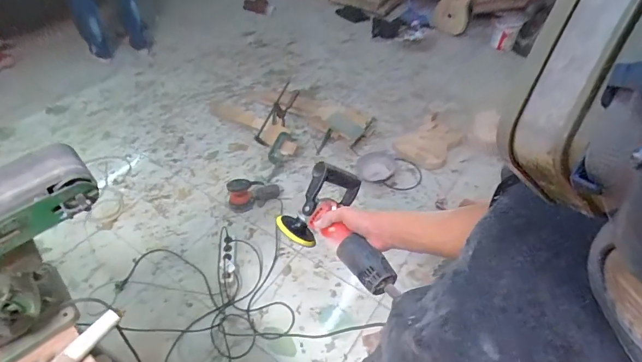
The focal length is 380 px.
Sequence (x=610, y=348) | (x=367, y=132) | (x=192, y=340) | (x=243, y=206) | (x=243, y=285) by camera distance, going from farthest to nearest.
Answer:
(x=367, y=132), (x=243, y=206), (x=243, y=285), (x=192, y=340), (x=610, y=348)

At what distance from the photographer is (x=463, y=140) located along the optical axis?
2049 millimetres

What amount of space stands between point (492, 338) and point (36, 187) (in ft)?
1.98

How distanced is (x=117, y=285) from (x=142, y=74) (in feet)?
4.06

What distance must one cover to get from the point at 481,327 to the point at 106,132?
215.4 centimetres

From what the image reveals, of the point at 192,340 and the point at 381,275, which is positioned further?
the point at 192,340

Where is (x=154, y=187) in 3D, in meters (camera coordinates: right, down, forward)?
(-0.771, 0.029, 1.750)

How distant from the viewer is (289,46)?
2571mm

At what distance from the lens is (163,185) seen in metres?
1.76

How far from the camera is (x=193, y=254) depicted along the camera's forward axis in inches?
60.85

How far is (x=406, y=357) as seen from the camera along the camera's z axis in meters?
0.35

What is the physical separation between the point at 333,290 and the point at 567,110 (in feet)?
4.84

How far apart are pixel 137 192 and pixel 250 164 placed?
1.771 feet

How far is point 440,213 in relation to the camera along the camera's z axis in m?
0.55

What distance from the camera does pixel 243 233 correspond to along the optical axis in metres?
1.61

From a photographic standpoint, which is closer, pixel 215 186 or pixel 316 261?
pixel 316 261

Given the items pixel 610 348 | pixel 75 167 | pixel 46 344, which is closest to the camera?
pixel 610 348

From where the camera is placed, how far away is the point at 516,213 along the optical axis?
258mm

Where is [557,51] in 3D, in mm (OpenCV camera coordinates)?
(70, -38, 111)

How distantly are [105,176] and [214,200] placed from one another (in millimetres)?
546

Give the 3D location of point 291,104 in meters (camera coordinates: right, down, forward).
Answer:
(-0.162, -0.427, 2.106)

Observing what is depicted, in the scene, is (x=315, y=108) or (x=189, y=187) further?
(x=315, y=108)

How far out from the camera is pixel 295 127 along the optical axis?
81.26 inches
